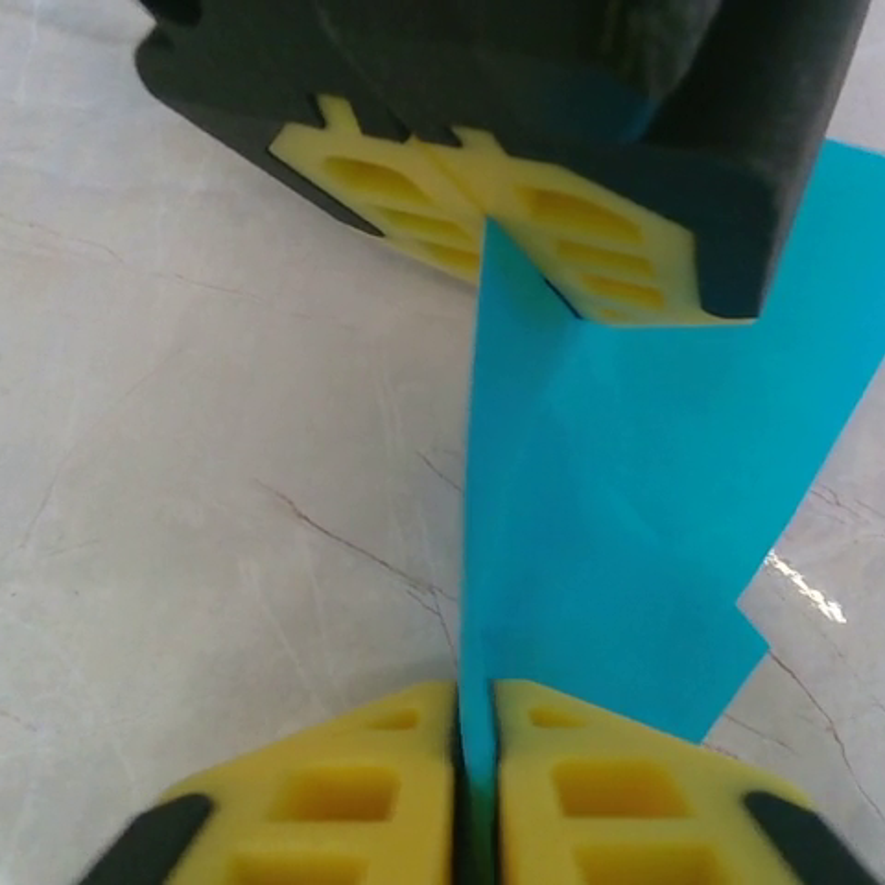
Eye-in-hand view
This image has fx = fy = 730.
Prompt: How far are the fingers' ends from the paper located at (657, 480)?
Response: The paper located at (657, 480) lies roughly 4.7 cm from the fingertips.

